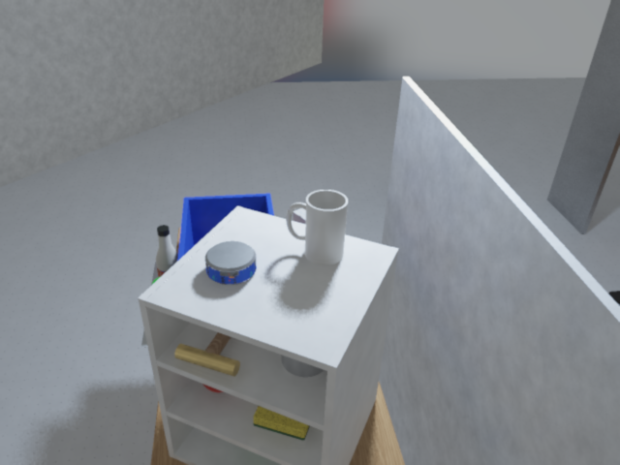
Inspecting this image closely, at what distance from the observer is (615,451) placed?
2.462ft

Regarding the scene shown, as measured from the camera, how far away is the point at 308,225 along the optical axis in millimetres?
901

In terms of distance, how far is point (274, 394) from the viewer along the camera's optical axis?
2.826 feet

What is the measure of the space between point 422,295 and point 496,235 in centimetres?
49.2

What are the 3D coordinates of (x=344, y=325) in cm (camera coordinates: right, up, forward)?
(5.2, -14.1, 80.4)

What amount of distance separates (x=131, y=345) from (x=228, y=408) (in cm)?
166.2

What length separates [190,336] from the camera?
96.4 centimetres

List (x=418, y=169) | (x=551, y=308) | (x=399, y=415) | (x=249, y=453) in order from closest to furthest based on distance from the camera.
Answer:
(x=551, y=308), (x=249, y=453), (x=418, y=169), (x=399, y=415)

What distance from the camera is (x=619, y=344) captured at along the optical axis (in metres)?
0.73

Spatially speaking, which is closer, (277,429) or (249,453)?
(277,429)

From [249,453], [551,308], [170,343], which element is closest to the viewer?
[551,308]

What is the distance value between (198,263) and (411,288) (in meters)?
0.87

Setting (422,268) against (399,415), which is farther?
(399,415)

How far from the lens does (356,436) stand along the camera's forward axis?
107.9 cm

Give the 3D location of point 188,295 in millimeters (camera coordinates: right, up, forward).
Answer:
(-195, -102, 851)

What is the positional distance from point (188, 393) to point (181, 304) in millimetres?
277

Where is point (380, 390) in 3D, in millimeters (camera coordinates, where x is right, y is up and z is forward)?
(162, -366, 1230)

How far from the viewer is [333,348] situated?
766 millimetres

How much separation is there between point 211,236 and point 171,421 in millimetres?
367

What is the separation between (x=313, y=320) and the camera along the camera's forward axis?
81.3cm

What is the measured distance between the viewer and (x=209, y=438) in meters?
1.10

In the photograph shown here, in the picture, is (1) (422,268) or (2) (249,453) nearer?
(2) (249,453)

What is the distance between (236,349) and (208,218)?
0.76m
